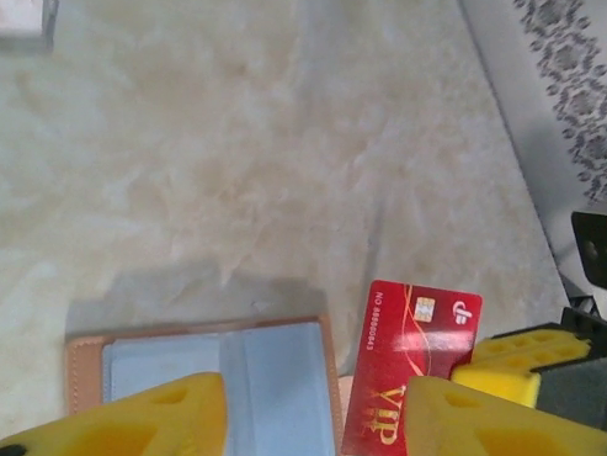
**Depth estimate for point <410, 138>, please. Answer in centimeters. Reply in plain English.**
The distance from the camera to point <410, 138> is 43.7 centimeters.

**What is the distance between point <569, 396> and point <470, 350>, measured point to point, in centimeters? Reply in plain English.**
In the real scene, point <569, 396> and point <470, 350> are separated by 4.3 centimeters, point to point.

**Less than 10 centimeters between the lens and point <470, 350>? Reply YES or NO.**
NO

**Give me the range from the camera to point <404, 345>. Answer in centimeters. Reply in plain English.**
The distance between the lens and point <404, 345> is 22.1 centimeters.

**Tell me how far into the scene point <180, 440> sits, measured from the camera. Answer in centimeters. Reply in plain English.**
The distance from the camera to point <180, 440> is 6.7 centimeters.

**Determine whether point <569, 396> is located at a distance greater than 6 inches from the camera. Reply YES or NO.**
YES

